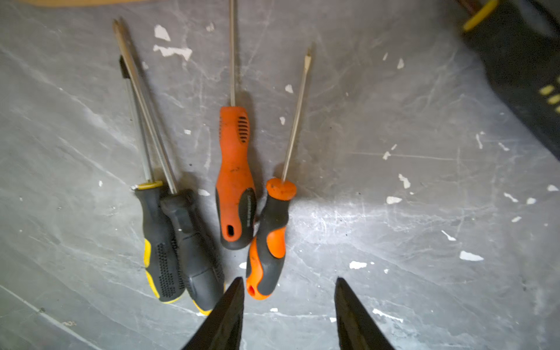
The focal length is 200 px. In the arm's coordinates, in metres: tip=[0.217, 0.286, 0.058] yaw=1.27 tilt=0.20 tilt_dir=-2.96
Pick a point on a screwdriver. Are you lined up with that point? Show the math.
Screwdriver: at (267, 249)
Spot straight below the gripper: (289, 224)
Offset right in the image ≈ -0.014 m
Offset up in the image ≈ -0.008 m
Image right, in the arm's axes = (cos(yaw), sin(yaw)) = (cos(1.27), sin(1.27)) = (0.296, 0.955)
Image up, in the arm's axes = (-sin(yaw), cos(yaw)) = (-0.955, 0.296)
Move = offset right × image right + offset up × image up = -0.014 × (0.296, 0.955) + (-0.008) × (-0.955, 0.296) = (0.003, -0.016) m
Goal = tip + move = (0.217, 0.286) + (0.003, -0.016) = (0.220, 0.270) m
Distance to move = √(0.003² + (-0.016)²) = 0.016 m
Lined up (within 0.02 m)? 0.016 < 0.02, so yes
